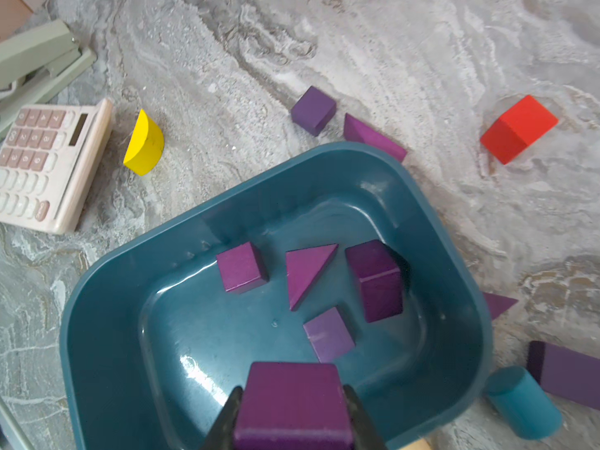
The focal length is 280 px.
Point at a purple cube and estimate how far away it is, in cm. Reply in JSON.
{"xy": [292, 430], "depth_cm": 7.0}
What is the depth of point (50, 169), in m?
0.260
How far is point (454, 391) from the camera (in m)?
0.154
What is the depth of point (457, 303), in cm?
17.3
